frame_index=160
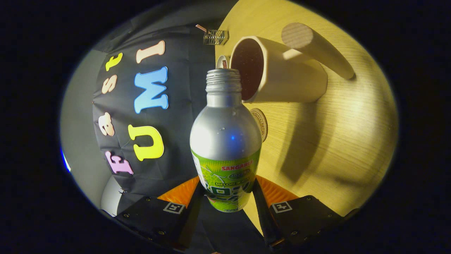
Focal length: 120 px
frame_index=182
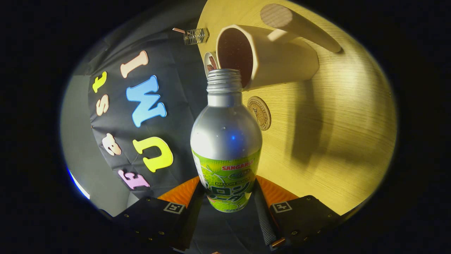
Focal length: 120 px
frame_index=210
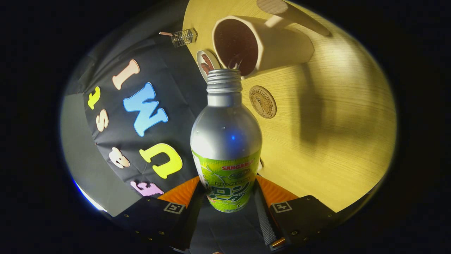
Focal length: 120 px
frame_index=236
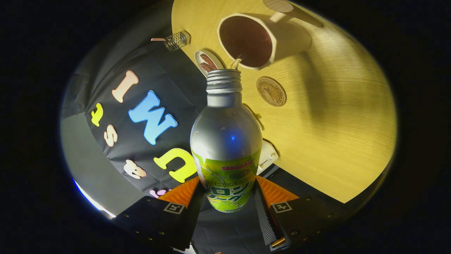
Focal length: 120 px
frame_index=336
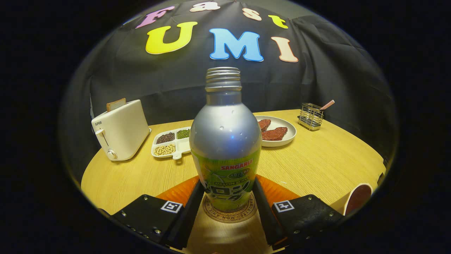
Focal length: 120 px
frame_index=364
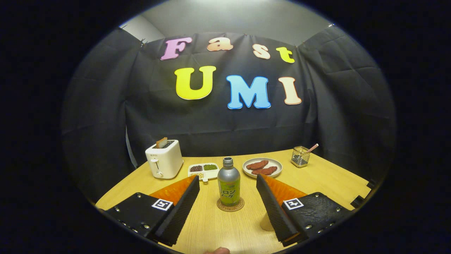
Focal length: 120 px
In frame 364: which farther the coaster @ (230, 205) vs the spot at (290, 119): the spot at (290, 119)
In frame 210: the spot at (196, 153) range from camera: 8.7 cm
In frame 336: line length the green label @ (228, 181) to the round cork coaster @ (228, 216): 10.3 cm
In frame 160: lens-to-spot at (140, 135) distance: 70.0 cm
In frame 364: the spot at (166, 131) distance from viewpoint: 76.1 cm
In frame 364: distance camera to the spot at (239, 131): 85.3 cm
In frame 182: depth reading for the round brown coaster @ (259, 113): 30.0 cm
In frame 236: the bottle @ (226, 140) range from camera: 7.7 cm
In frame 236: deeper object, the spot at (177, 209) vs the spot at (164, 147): the spot at (164, 147)
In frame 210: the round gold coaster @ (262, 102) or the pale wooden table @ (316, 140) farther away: the round gold coaster
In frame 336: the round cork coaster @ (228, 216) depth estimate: 12.7 cm
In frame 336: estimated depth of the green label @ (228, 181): 8.9 cm
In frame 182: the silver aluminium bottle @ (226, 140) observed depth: 7.7 cm
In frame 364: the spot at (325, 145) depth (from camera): 78.0 cm
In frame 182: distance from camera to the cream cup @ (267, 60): 7.7 cm
